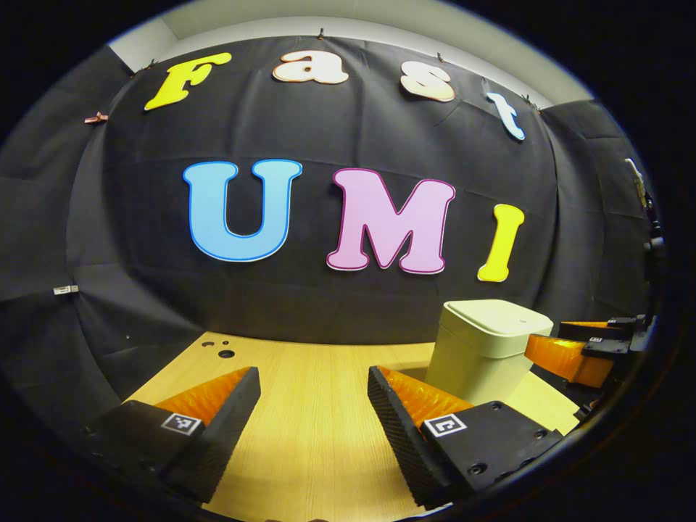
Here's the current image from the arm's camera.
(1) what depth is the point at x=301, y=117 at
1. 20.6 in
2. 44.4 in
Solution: 1
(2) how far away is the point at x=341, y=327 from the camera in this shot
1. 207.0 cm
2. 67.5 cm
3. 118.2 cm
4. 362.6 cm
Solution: 2
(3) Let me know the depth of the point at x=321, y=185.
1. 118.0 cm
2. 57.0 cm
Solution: 2
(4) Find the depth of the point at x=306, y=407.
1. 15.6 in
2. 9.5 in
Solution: 1
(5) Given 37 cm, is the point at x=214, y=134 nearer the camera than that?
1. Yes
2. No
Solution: 2
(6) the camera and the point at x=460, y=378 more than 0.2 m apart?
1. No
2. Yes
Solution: 2
